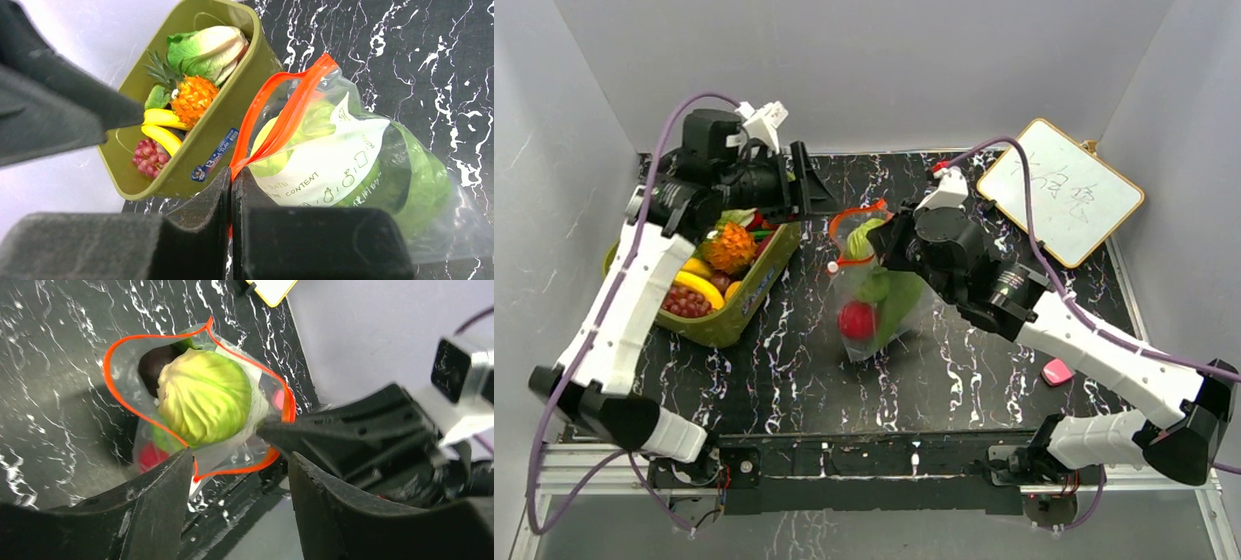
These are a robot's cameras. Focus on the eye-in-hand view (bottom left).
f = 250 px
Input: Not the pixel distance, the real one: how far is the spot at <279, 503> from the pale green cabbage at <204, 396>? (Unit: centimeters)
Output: Approximately 55.1 centimeters.
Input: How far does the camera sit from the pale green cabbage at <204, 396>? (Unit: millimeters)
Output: 220 millimeters or so.
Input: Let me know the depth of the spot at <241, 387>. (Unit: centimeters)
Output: Estimated at 22.3 centimeters.
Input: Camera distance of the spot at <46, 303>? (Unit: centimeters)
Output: It's about 35.9 centimeters away.
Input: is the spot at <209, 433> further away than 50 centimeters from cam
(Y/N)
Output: N
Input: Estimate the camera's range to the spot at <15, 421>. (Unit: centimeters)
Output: 33.6 centimeters from the camera.
